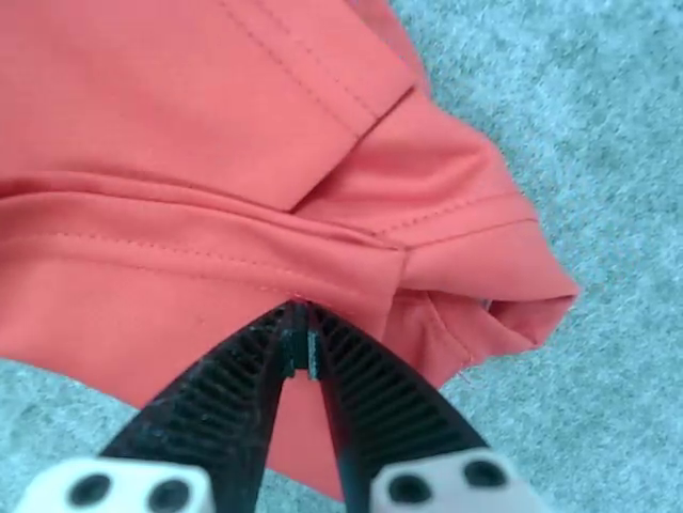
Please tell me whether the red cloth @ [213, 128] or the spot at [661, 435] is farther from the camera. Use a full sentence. Of the pair the red cloth @ [213, 128] and the spot at [661, 435], the one farther out is the spot at [661, 435].
